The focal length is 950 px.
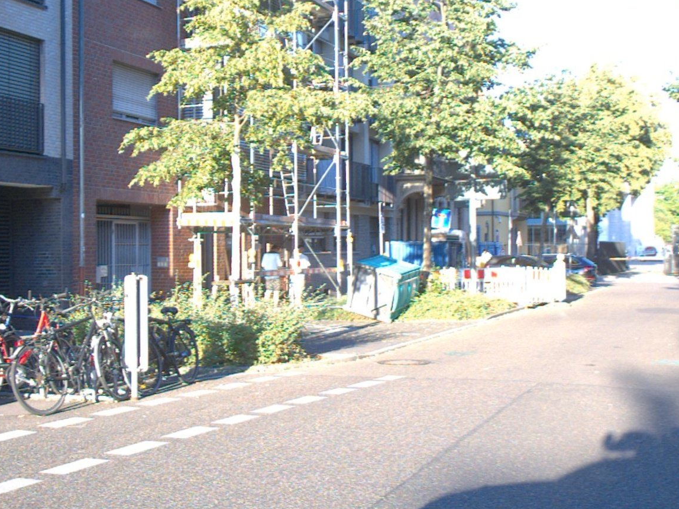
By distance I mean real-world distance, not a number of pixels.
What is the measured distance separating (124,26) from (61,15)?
2308 millimetres

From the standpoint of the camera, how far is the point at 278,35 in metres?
15.2

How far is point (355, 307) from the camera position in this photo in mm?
22589

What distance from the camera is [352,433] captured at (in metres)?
8.13

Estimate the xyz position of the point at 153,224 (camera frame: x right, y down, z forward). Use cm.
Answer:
(-462, -71, 2351)

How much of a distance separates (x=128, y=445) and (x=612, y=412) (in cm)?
448

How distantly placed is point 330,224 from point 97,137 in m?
9.04

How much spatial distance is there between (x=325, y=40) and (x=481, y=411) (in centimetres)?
2485

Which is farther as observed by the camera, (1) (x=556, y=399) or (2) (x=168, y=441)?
(1) (x=556, y=399)

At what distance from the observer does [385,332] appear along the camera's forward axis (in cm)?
1936

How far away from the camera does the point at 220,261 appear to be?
2561cm

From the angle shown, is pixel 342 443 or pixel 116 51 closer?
pixel 342 443

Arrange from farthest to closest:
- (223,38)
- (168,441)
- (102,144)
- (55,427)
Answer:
(102,144) > (223,38) > (55,427) > (168,441)

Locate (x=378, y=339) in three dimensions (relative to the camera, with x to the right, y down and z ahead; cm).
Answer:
(72, 150, 1780)

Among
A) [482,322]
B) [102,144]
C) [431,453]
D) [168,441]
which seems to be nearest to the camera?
[431,453]

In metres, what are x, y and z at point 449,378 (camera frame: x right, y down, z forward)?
(1.36, 1.46, 12.00)

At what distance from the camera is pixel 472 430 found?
818cm

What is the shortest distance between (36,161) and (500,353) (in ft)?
31.8

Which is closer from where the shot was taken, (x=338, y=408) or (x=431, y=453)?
(x=431, y=453)

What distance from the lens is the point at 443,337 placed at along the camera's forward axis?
60.5ft

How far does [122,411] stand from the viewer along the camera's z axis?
31.5 ft

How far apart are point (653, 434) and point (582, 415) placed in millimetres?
1105

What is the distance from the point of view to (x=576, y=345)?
16058mm
